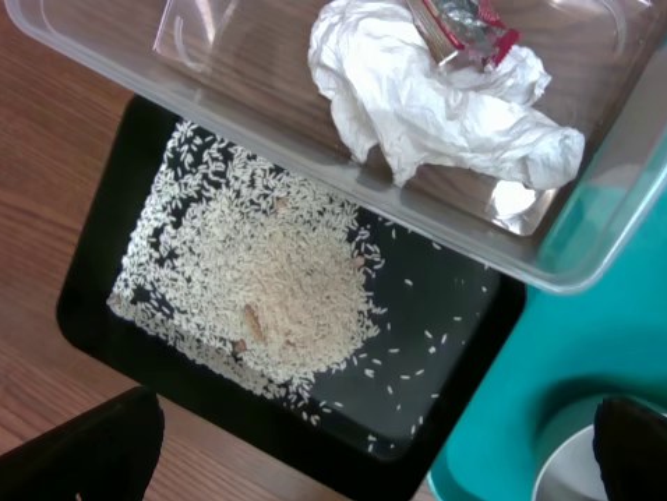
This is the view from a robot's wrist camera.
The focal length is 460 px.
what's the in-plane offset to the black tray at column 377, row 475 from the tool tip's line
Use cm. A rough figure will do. left 0 centimeters / down 21 centimeters
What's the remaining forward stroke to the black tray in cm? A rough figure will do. 15 centimeters
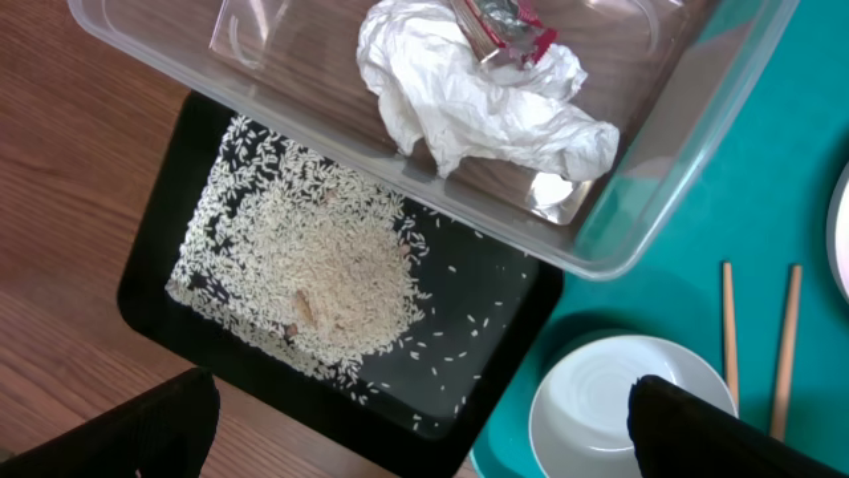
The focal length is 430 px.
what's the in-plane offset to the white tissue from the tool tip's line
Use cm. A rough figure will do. right 4 centimeters / up 3 centimeters
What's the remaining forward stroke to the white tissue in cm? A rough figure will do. 18 centimeters
